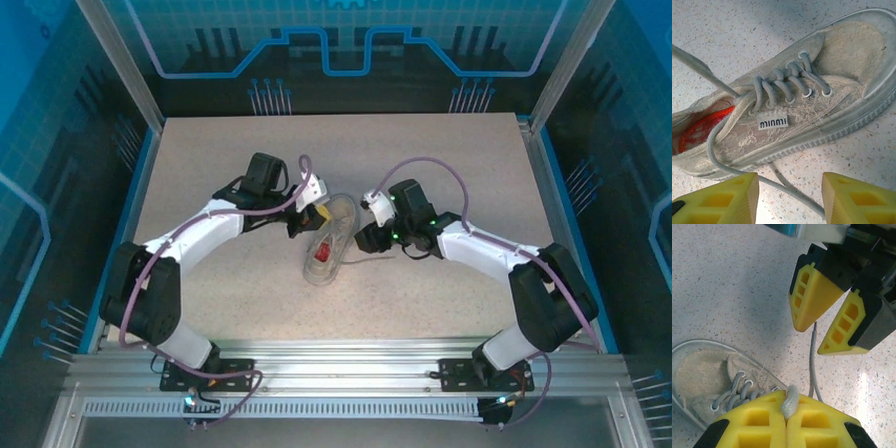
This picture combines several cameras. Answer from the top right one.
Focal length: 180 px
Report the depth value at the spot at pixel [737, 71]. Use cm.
24.9 centimetres.
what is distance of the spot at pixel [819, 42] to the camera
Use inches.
6.4 inches.
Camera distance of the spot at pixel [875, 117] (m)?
0.175 metres.
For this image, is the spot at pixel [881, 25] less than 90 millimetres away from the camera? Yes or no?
No.
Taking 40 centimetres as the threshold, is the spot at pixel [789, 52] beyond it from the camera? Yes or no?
No.
